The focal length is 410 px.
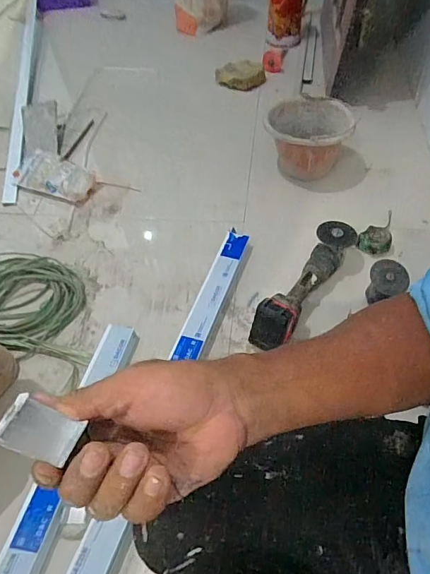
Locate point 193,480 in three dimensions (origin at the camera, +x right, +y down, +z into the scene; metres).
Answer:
(-0.013, 0.131, 0.276)

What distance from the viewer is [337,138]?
109.4 centimetres

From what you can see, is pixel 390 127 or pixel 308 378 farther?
pixel 390 127

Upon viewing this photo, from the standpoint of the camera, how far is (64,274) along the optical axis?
3.538 feet

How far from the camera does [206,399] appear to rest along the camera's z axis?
10.76 inches

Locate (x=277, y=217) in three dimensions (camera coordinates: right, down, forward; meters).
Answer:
(0.190, -0.205, 1.207)

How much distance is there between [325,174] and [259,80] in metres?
0.554

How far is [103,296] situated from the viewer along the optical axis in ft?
3.432

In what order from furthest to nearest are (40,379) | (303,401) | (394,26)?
(394,26), (40,379), (303,401)

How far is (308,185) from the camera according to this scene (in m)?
1.204

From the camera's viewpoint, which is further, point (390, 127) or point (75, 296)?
point (390, 127)

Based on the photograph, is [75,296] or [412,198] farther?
[412,198]

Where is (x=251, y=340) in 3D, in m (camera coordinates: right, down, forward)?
(0.085, 0.120, 0.893)

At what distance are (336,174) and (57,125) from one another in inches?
35.68

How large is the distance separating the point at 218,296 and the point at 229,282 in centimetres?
5.3

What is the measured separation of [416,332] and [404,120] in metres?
1.246

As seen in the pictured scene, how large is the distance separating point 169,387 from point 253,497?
0.189 meters

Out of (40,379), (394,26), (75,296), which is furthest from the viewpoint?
(394,26)

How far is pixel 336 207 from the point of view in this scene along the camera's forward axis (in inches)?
47.12

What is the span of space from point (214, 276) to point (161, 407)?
74.8 centimetres

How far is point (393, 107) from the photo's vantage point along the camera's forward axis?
1.378 meters

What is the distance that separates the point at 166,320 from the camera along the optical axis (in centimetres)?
98.3

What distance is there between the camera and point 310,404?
0.311 metres
